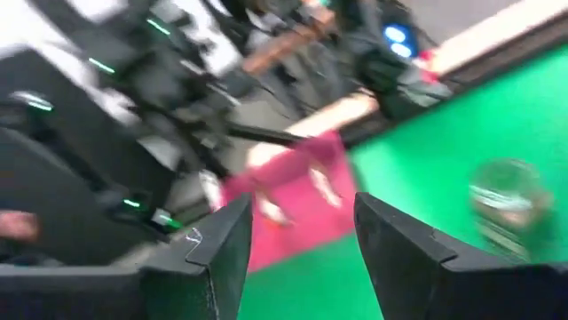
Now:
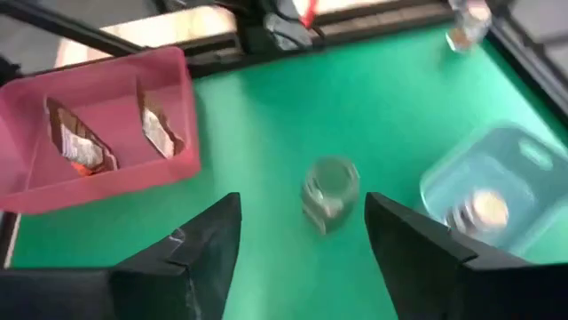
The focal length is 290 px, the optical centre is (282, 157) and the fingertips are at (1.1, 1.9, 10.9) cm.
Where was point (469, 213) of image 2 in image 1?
out of view
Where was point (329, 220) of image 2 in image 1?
[519, 227]
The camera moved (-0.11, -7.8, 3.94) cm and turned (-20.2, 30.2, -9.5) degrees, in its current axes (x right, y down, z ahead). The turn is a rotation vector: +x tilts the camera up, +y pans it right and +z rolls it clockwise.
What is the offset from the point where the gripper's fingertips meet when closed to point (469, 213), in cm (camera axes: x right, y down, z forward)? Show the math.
Same point in image 1: out of view, so can't triangulate
Depth ≈ 28.0 cm
Right of the camera ≈ 18.4 cm
Down from the camera ≈ 5.5 cm
Offset = (right, down, depth) − fingertips = (18.4, 5.5, 28.0) − (1.1, 1.9, 10.9) = (17.3, 3.6, 17.1) cm
Would the fingertips close on that exact spot? no
